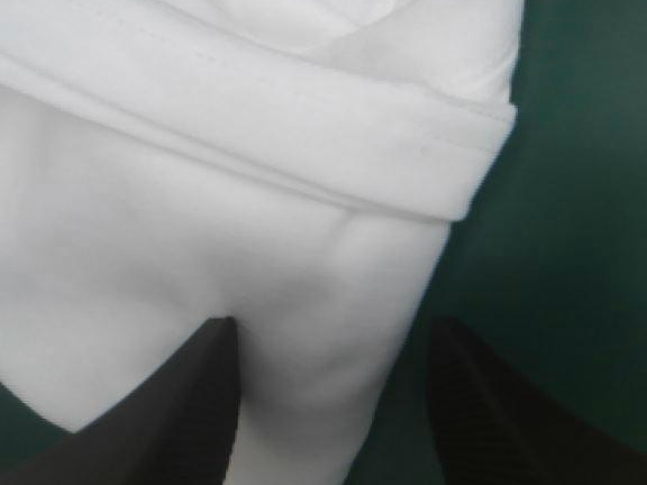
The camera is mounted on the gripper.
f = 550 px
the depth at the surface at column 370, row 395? 134mm.
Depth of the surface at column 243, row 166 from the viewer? 112mm.
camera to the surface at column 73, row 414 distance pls 145mm.
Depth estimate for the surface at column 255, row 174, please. 112mm.
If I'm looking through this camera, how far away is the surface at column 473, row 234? 124mm.
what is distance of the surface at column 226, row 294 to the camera 123mm.
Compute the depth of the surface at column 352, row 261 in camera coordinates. 114mm.
